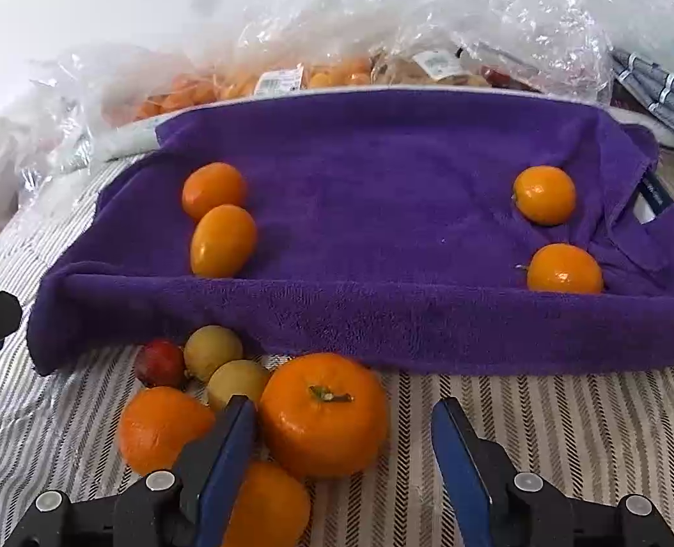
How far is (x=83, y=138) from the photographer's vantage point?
0.30 metres

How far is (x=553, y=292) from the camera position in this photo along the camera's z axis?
0.398 ft

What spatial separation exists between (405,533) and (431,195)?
17.8 cm

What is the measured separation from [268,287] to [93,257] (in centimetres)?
11.8

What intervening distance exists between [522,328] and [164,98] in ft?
1.38

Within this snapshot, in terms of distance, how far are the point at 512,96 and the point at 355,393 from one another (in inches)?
10.06

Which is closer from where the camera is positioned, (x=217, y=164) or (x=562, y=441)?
(x=562, y=441)

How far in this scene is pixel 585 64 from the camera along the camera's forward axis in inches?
9.77

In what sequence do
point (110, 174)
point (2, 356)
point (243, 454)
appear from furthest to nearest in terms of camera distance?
point (110, 174)
point (2, 356)
point (243, 454)

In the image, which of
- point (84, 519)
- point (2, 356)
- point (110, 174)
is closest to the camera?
point (84, 519)

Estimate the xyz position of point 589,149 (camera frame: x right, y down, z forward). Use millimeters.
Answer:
(173, -90, 224)

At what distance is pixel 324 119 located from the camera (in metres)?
0.29

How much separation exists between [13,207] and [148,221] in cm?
42.9

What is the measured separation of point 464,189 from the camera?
0.729ft

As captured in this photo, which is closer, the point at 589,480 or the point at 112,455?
the point at 589,480

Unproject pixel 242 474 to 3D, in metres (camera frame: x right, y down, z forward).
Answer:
(-0.025, 0.052, 0.091)

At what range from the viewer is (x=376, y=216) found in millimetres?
216

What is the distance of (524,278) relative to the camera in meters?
0.17

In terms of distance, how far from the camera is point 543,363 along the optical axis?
13.3cm

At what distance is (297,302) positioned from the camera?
0.14 m

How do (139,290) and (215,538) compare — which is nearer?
(215,538)

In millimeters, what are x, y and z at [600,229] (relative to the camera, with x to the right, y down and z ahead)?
(144, -27, 181)

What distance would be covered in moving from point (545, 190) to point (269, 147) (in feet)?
0.66
